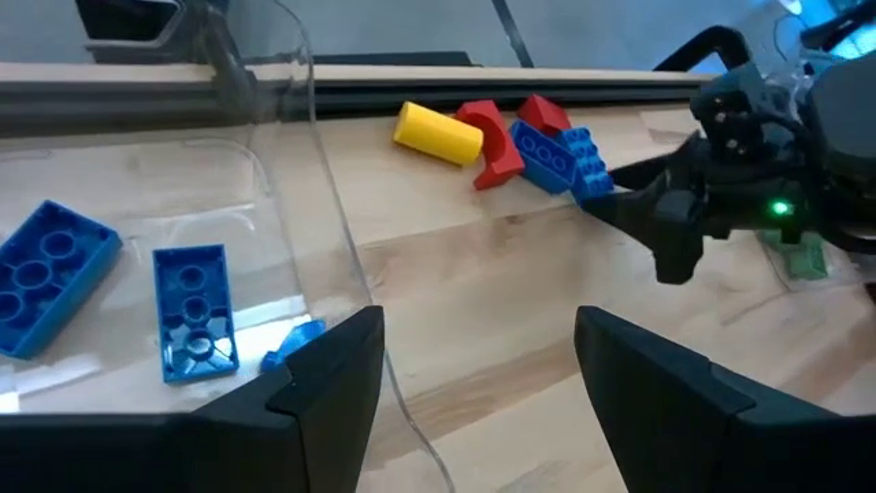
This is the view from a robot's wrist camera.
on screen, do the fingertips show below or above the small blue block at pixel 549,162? Below
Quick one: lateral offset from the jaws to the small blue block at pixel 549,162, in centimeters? Right by 7.7 cm
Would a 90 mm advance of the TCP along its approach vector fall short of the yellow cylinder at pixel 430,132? Yes
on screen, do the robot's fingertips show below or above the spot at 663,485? Above
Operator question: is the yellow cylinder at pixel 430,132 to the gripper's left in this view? Yes
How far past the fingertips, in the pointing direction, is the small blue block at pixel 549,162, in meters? ~0.272 m
